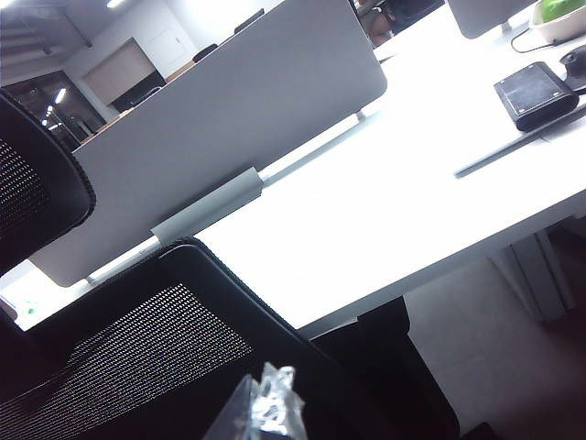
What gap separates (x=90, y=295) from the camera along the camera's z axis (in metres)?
0.375

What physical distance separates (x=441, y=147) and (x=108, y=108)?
20.337 feet

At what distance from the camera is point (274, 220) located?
0.916 m

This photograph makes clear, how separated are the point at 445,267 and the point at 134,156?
3.120 ft

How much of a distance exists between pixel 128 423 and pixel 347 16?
950mm

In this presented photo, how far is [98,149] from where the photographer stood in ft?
3.829

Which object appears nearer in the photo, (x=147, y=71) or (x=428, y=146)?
(x=428, y=146)

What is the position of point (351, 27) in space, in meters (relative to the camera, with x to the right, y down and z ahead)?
(0.130, -0.470, 1.027)

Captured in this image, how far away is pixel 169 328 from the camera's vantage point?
16.95 inches

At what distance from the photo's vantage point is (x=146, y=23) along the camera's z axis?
549.2cm

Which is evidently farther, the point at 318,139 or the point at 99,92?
the point at 99,92

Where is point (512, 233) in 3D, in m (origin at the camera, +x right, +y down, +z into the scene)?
(0.254, 0.017, 0.498)

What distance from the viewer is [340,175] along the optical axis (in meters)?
0.908

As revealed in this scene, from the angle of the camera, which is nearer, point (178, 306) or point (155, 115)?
point (178, 306)

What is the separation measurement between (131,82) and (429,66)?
5.587 metres

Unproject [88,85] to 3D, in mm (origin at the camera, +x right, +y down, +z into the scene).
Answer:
(-2934, -1858, 5853)

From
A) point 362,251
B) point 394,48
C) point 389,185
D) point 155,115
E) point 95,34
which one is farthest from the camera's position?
point 95,34

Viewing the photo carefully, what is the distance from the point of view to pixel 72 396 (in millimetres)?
485

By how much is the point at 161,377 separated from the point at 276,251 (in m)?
0.346

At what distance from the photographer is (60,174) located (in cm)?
38.9

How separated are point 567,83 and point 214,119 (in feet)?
2.642

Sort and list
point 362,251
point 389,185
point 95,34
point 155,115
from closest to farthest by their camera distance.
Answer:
point 362,251
point 389,185
point 155,115
point 95,34

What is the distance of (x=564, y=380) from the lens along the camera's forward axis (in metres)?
1.055
